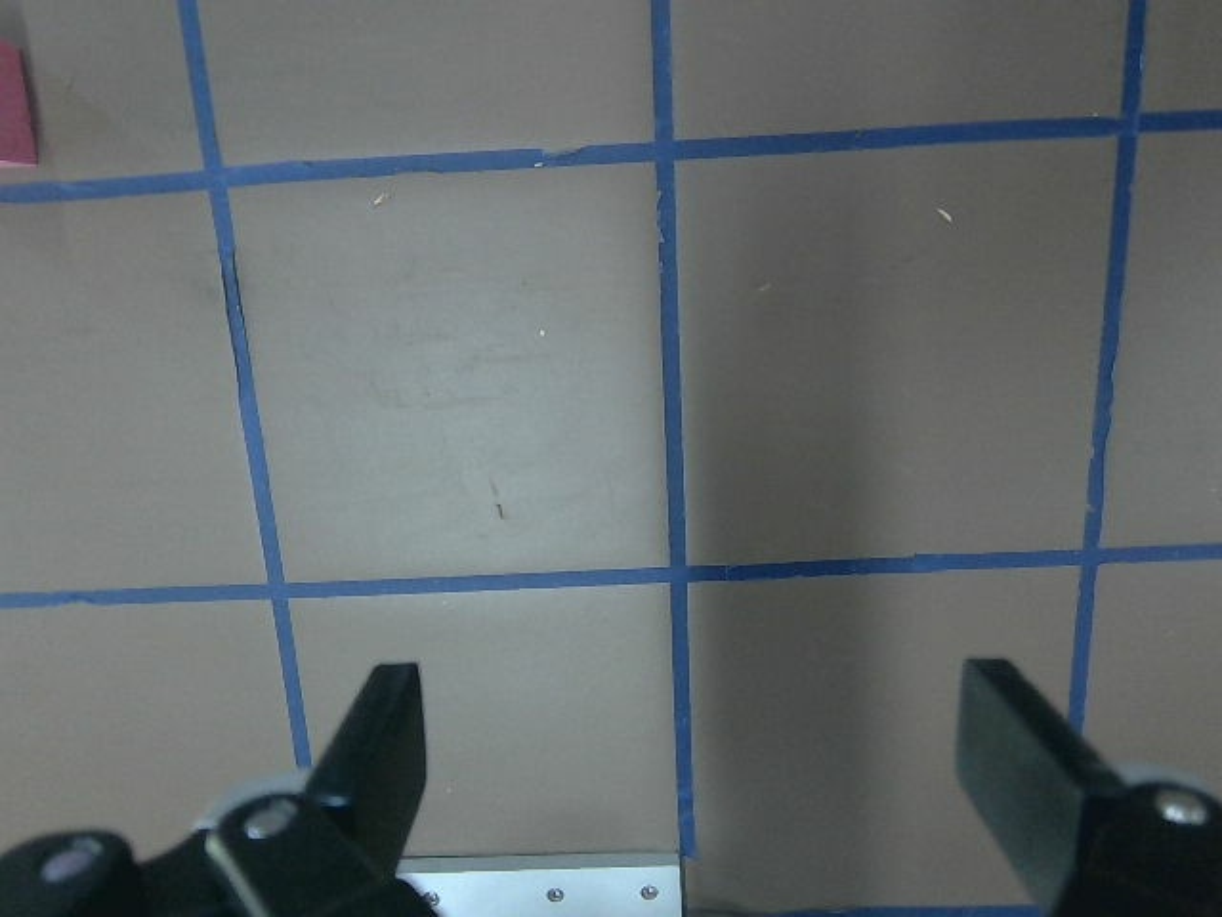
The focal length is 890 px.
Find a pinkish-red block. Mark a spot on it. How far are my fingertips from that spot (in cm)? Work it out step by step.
Where the fingertips would meet: pixel (690, 672), depth ≈ 15.9 cm
Pinkish-red block: pixel (20, 151), depth ≈ 46.3 cm
Ahead = object depth − fingertip depth = 46.3 − 15.9 = 30.4 cm
Right of the fingertips ≈ -32.8 cm
Down from the fingertips ≈ -19.7 cm
Straight-line distance = √(ahead² + right² + down²) = √(30.4² + (-32.8)² + (-19.7)²) = 48.9 cm
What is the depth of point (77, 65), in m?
0.462
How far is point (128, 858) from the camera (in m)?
0.098
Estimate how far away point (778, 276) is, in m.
0.483
